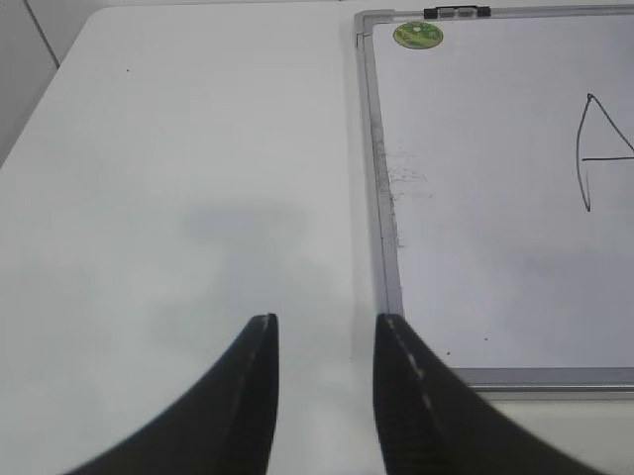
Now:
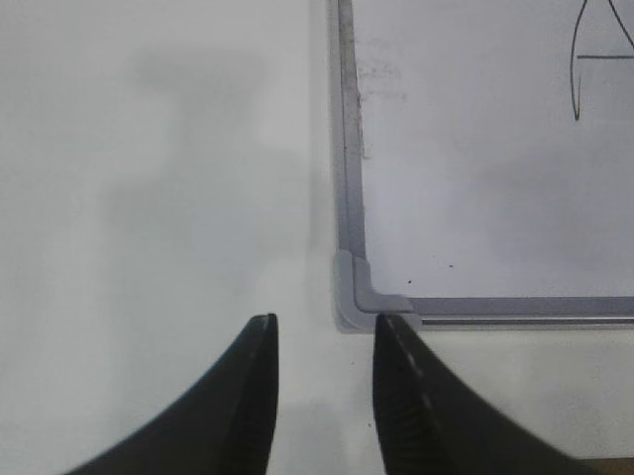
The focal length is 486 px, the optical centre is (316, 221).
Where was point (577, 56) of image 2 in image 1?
[581, 159]
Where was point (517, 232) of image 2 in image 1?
[545, 307]
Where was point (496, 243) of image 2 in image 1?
[526, 318]
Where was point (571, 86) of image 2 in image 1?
[579, 183]
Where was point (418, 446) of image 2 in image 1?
on the gripper
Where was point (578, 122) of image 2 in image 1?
[590, 214]
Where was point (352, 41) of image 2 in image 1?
[383, 154]
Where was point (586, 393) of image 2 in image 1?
[630, 459]
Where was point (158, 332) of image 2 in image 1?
hidden
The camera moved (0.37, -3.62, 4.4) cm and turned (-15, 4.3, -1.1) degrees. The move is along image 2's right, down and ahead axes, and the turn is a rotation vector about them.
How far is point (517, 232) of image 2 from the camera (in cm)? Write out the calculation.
Same point in image 1: (545, 307)
Lens distortion: small
Without the rotation = (545, 307) rotated by (15, -4.3, 1.1) degrees = (499, 182)
Shift in y = 182 - 232 = -50 px
Pixels from centre = 182 - 221 = -39 px
Depth = (focal length * move down - pixels from centre * move ahead) / shift = (486 * (-3.62) - (-39) * 4.4) / (-50) = (-1759.32 - (-171.6)) / (-50) = -1587.72 / (-50) = 31.8 cm
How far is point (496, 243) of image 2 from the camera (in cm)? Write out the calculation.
Same point in image 1: (526, 318)
Lens distortion: small
Without the rotation = (526, 318) rotated by (15, -4.3, 1.1) degrees = (480, 192)
Shift in y = 192 - 243 = -51 px
Pixels from centre = 192 - 221 = -29 px
Depth = (focal length * move down - pixels from centre * move ahead) / shift = (486 * (-3.62) - (-29) * 4.4) / (-51) = (-1759.32 - (-127.6)) / (-51) = -1631.72 / (-51) = 32.0 cm
